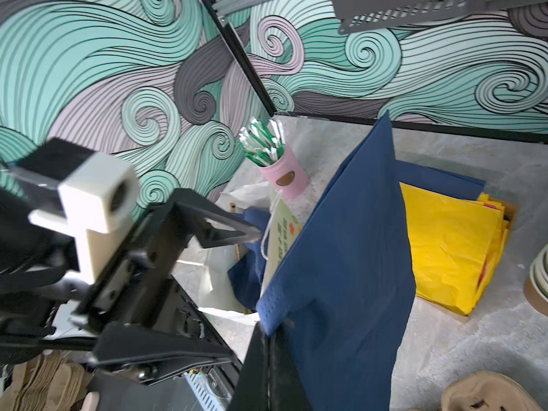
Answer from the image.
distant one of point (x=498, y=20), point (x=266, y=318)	point (x=498, y=20)
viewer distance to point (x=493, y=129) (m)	0.554
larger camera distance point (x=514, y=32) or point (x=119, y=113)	point (x=119, y=113)
